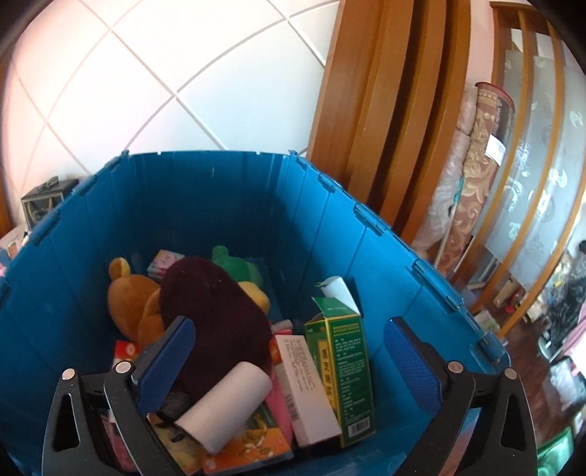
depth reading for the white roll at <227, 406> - 153 millimeters.
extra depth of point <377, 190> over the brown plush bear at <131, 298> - 474 millimeters.
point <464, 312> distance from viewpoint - 140 millimeters.
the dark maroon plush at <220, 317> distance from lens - 233 millimeters.
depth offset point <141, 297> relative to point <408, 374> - 156 millimeters.
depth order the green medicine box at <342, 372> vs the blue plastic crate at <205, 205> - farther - The blue plastic crate.
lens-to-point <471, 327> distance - 129 millimeters.
